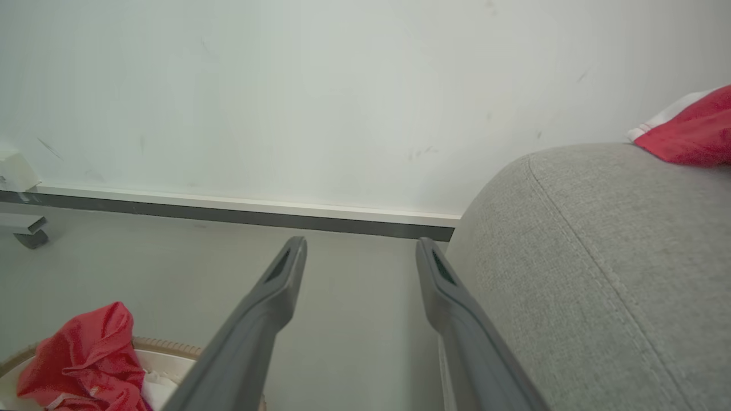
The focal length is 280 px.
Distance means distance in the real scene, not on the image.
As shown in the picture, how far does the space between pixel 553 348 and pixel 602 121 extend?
0.468 m

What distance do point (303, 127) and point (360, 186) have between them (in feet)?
0.505

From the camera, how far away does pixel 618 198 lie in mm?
167

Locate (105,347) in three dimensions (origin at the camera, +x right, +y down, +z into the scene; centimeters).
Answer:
(-26.5, 12.4, 27.2)

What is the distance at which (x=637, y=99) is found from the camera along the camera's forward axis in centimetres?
40.4

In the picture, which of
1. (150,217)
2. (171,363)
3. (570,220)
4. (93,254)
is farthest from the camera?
(150,217)

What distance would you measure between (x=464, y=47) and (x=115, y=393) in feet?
1.935

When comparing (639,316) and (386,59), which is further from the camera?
(386,59)

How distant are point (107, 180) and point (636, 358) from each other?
2.980 feet

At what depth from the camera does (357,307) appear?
0.500m

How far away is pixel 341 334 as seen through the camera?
0.460m

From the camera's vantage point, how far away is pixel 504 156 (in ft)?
1.603

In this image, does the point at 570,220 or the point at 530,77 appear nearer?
the point at 570,220

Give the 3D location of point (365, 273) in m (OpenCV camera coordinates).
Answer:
(0.000, 0.092, 0.560)

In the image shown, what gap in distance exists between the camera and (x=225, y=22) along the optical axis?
1.350 feet

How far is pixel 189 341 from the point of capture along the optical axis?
445mm

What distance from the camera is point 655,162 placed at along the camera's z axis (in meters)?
0.188

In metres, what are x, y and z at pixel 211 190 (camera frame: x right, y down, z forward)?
(-0.344, -0.081, 0.620)

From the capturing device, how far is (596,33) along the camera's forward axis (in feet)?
1.190

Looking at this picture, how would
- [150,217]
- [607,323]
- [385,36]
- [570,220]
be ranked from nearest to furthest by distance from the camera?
[607,323], [570,220], [385,36], [150,217]

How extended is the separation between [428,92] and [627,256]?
38.0 centimetres

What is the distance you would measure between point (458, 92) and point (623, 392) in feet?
1.420

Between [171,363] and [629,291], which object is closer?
[629,291]
